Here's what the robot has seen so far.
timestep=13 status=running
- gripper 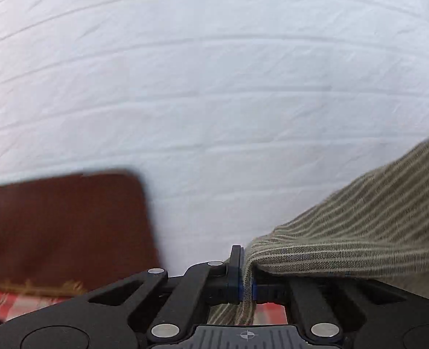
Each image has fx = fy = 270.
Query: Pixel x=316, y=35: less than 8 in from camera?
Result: No.
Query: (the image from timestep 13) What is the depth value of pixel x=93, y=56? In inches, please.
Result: ~13.1 in.
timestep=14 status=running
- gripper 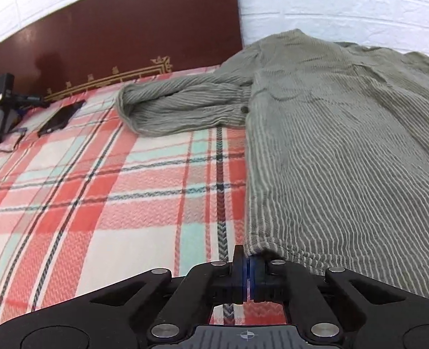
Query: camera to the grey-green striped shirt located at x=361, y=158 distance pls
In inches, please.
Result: ~8.4 in.
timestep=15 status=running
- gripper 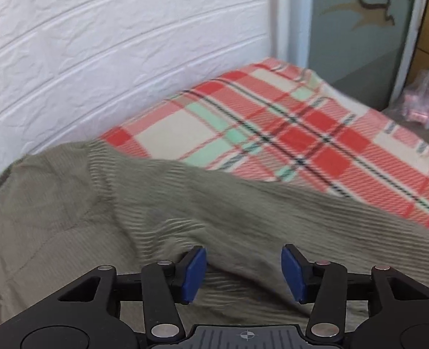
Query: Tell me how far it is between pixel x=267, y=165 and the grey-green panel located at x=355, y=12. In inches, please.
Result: ~23.7 in.
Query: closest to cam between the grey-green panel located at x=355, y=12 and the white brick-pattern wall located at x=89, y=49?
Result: The white brick-pattern wall.
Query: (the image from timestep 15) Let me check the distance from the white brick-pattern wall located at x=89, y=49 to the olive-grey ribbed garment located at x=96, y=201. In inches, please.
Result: ~8.2 in.
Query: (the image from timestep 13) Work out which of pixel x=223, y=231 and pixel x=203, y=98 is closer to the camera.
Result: Pixel x=203, y=98.
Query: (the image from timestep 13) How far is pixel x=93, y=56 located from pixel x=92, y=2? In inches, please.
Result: ~3.3 in.
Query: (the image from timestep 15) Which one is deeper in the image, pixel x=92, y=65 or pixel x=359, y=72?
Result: Pixel x=359, y=72.
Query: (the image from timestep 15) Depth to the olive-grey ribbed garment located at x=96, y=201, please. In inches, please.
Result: ~9.4 in.
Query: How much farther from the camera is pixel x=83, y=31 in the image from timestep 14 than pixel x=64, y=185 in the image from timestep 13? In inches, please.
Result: 6.6 in.
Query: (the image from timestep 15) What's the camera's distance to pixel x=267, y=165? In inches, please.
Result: ~11.0 in.
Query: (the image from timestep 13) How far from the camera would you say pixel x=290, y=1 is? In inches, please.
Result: ~12.7 in.
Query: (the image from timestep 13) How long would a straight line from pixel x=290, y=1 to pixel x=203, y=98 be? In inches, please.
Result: ~7.6 in.
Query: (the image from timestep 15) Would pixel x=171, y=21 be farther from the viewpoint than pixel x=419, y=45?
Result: No.
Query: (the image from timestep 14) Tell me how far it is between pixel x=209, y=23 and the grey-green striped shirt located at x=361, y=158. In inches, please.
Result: ~19.0 in.
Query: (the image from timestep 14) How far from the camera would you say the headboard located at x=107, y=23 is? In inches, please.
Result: ~21.3 in.
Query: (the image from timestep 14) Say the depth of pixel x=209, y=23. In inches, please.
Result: ~21.2 in.
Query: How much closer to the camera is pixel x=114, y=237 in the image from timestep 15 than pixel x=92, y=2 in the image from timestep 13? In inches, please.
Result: 3.3 in.
